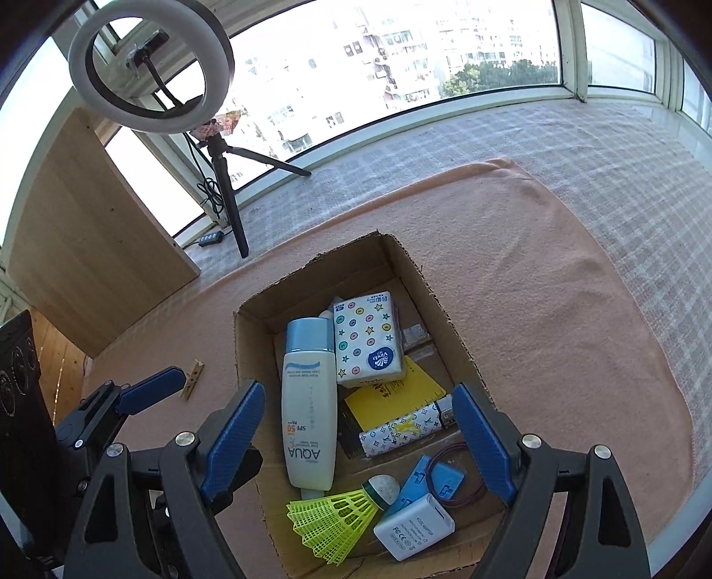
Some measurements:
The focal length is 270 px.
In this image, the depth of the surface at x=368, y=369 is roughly 208 mm.
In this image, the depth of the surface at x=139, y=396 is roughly 134 mm.
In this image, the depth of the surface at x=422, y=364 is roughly 227 mm.
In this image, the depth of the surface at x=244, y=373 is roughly 222 mm.
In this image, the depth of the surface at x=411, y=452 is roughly 192 mm.
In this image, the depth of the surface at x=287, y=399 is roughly 207 mm.
